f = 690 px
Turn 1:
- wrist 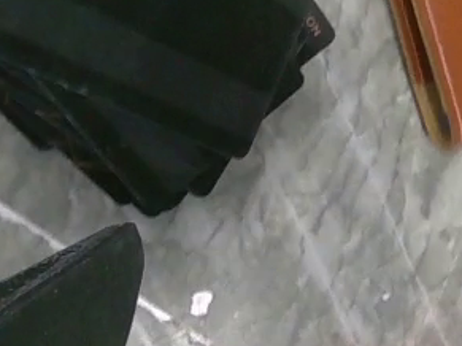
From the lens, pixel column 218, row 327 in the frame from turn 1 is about 201 millimetres away.
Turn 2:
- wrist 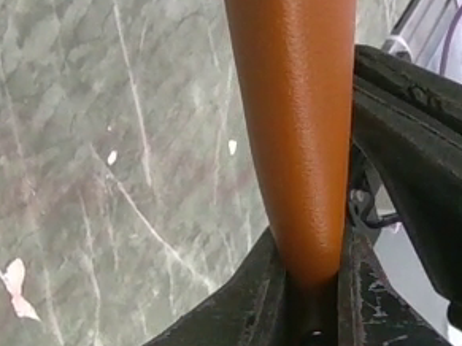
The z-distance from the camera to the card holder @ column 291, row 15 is 91 millimetres.
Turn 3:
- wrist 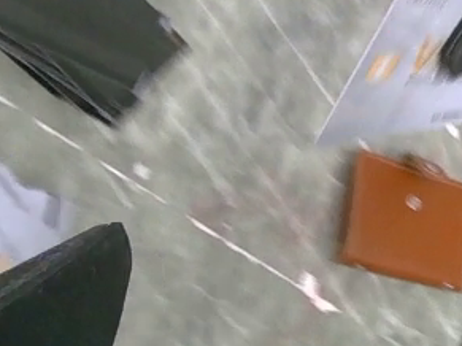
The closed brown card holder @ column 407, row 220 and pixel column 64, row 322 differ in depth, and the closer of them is pixel column 64, row 322.
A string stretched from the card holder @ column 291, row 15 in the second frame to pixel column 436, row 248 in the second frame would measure 92 millimetres.
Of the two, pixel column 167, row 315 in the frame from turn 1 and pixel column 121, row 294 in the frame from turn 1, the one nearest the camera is pixel column 121, row 294 in the frame from turn 1.
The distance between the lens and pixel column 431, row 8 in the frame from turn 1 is 196 millimetres.
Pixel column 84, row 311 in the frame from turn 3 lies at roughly 132 millimetres from the camera.
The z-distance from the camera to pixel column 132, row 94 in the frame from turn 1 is 171 millimetres.
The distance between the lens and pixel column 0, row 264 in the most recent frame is 361 millimetres.
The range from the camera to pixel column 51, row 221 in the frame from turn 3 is 376 millimetres.
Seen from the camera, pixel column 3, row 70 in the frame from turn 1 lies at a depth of 166 millimetres.
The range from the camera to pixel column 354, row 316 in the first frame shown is 215 millimetres.
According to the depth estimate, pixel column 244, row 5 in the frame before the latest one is 93 millimetres from the camera.
